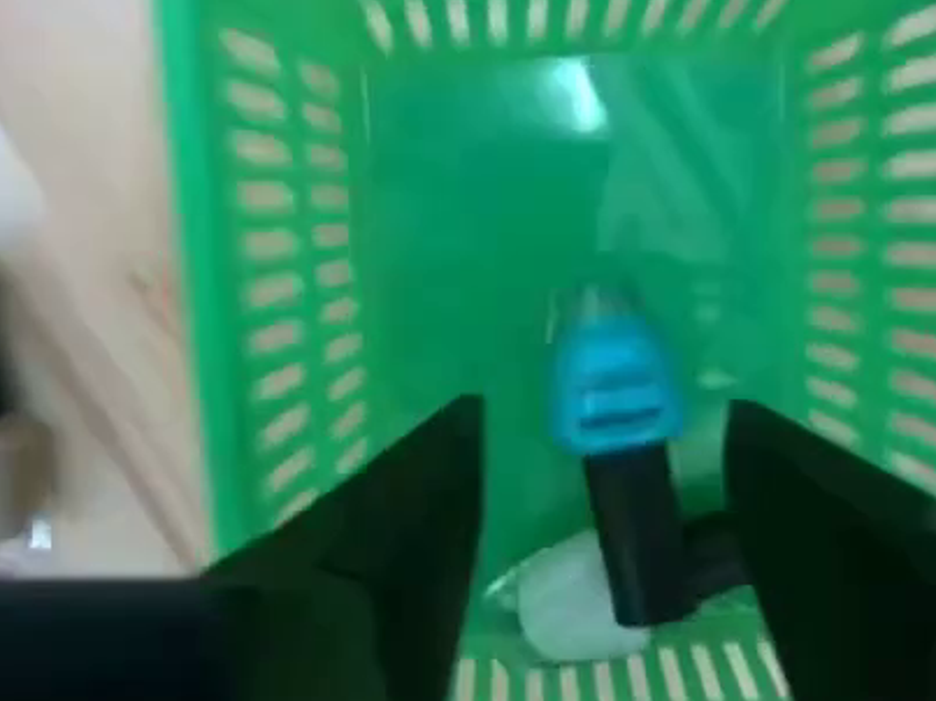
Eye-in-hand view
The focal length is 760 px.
vertical error from the tool axis to the green slotted plastic basket at (x=256, y=228), wrist view	up by 28 mm
required lateral move for the green slotted plastic basket at (x=256, y=228)	left
remaining TCP advance to the green slotted plastic basket at (x=256, y=228)	10 mm
